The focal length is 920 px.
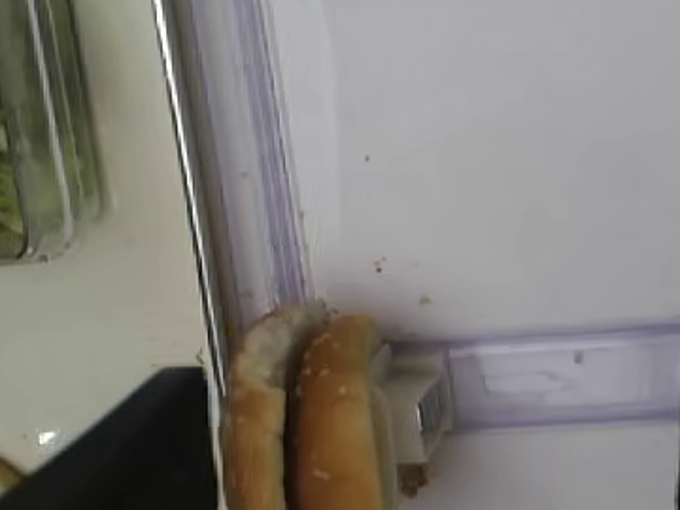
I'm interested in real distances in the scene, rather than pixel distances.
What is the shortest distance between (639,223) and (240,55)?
0.497ft

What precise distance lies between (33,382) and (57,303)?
0.03 meters

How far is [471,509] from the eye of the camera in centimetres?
33.7

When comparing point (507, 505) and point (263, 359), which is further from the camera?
point (507, 505)

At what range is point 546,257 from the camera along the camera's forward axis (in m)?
0.31

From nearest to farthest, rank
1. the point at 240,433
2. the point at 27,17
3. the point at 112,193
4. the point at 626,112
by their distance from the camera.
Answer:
the point at 240,433
the point at 626,112
the point at 27,17
the point at 112,193

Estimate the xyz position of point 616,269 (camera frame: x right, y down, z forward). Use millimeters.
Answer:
(93, 5, 305)

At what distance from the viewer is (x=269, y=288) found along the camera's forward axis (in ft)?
1.13

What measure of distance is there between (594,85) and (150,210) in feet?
0.55

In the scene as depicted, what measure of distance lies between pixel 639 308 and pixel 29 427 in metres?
0.24

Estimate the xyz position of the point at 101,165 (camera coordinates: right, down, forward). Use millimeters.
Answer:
(-87, -34, 353)

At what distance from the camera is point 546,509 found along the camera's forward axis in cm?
32.8

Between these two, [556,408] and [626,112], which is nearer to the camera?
[626,112]

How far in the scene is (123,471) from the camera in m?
0.10

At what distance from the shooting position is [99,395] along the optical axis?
1.219 feet

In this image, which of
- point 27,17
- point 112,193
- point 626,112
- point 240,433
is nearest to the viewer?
point 240,433

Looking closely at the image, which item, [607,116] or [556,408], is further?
[556,408]

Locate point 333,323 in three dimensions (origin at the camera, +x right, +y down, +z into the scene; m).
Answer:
(-0.002, 0.022, 0.295)

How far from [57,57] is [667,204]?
0.710ft

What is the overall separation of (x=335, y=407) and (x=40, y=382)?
166 millimetres

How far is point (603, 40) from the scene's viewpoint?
293 millimetres

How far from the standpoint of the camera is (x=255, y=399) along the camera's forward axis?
10.17 inches

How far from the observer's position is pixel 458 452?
13.17 inches
